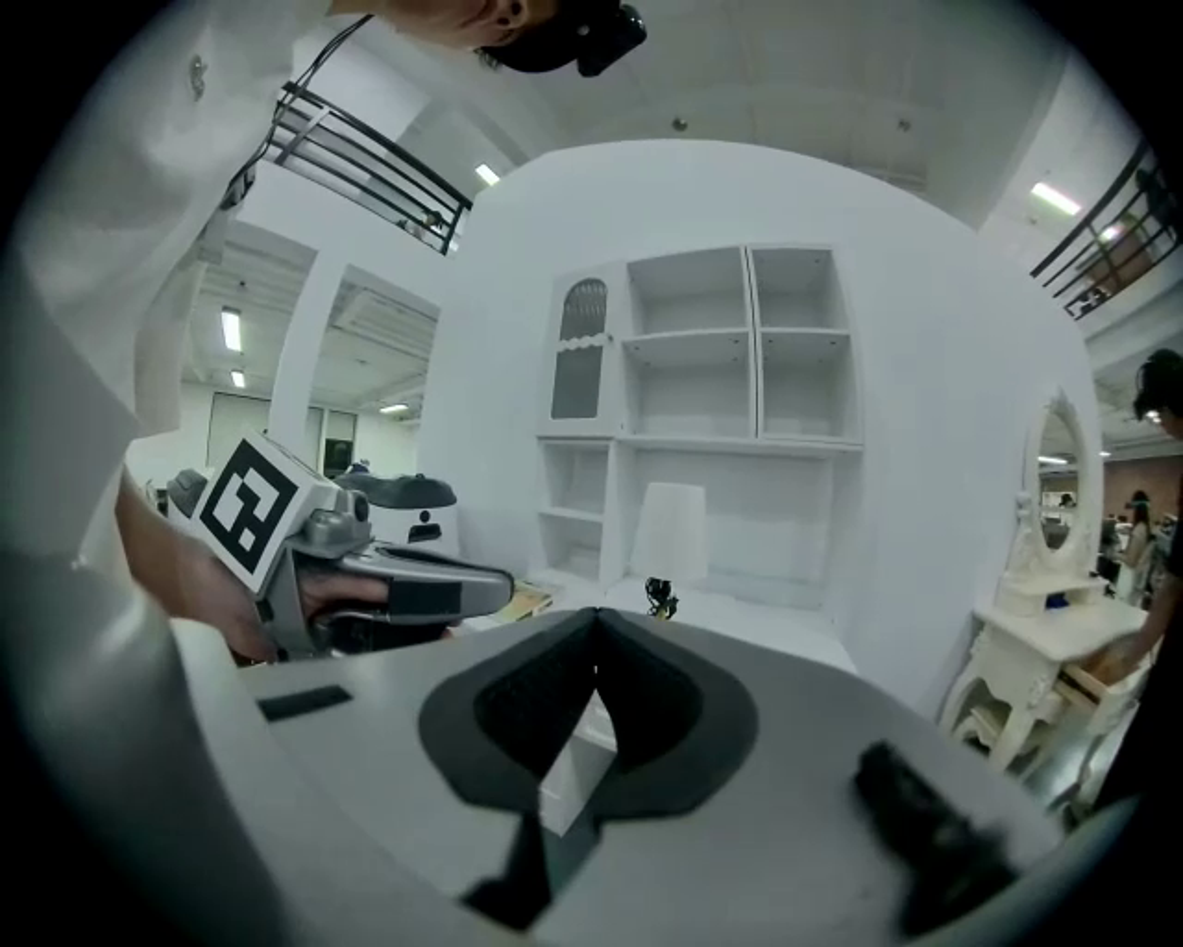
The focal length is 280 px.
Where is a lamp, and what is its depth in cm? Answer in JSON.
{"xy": [664, 546], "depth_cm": 50.2}
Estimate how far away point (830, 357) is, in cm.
70.6
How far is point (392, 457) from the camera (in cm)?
444.4
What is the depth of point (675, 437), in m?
0.783
